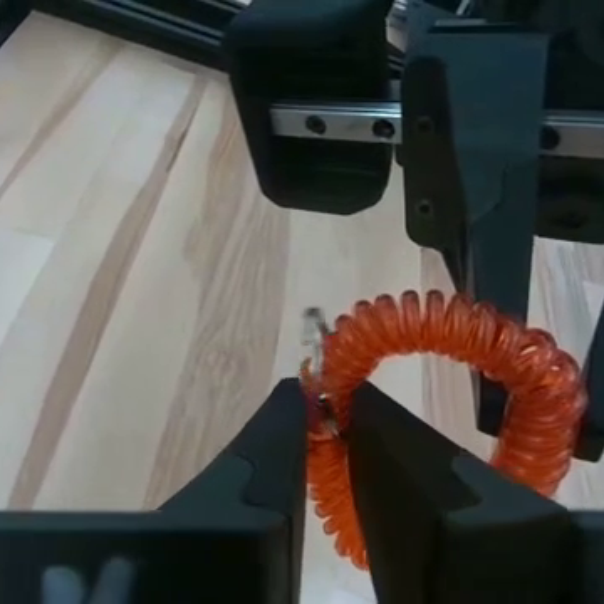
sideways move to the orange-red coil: right: 1.9 cm
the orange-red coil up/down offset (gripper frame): up: 2.0 cm
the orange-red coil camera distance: 9.1 cm
